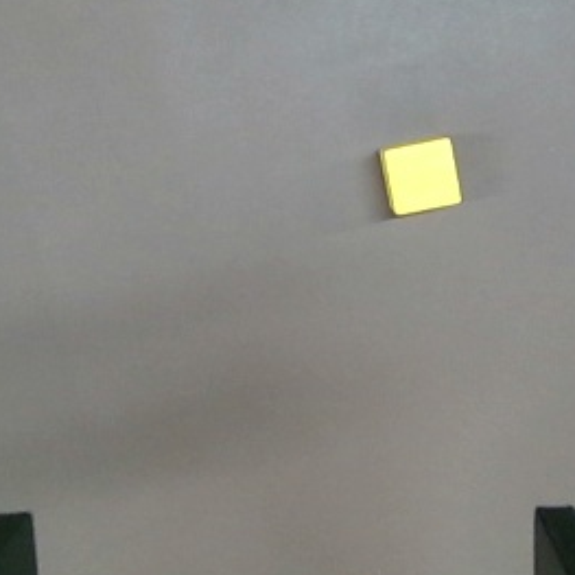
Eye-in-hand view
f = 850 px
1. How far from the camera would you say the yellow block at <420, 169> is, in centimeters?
63
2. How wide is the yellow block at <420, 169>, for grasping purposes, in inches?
2
